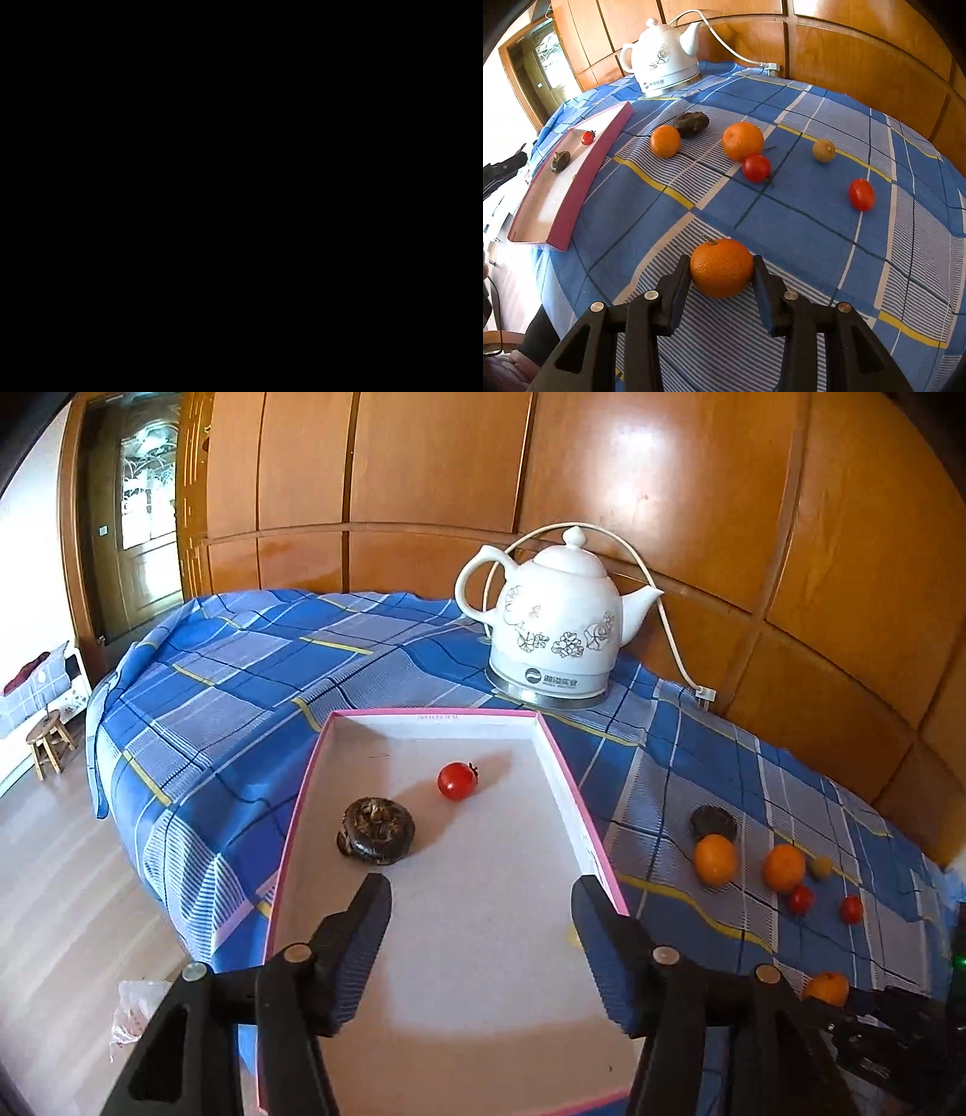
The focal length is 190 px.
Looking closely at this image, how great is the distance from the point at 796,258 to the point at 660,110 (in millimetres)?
310

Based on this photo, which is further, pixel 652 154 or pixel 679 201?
pixel 652 154

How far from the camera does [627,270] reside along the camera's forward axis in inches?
5.17

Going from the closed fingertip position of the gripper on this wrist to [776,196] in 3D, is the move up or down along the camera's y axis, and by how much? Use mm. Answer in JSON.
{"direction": "up", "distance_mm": 48}

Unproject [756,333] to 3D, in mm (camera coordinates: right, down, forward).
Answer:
(23, 79, 100)

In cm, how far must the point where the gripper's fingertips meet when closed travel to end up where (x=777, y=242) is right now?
4.4

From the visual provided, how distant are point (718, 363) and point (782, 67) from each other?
512 millimetres

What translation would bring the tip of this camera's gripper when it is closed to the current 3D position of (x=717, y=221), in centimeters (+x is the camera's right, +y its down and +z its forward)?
(-0.4, -2.7, 1.9)

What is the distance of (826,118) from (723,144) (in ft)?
0.577

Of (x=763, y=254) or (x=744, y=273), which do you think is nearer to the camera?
(x=744, y=273)

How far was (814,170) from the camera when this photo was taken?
16.9 centimetres

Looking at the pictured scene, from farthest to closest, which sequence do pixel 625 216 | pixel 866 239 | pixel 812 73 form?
pixel 812 73 → pixel 625 216 → pixel 866 239

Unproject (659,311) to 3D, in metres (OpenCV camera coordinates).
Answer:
(-0.026, 0.043, 0.068)

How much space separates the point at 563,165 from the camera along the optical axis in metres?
0.240

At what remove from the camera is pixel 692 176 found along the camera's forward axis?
0.581 feet

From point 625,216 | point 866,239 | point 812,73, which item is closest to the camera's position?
point 866,239

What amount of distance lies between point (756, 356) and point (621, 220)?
161 millimetres

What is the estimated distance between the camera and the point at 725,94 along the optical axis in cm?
27.2

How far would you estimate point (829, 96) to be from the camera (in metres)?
0.256

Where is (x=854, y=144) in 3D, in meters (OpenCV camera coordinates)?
(0.175, -0.088, 0.185)

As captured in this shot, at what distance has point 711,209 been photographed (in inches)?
6.13

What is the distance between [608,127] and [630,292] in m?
0.244

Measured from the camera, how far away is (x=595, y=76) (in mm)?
711

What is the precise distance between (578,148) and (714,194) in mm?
322

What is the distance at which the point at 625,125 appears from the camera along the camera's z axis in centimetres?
27.5

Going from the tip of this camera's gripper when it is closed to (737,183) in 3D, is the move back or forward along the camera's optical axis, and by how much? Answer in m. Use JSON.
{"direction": "forward", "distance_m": 0.040}
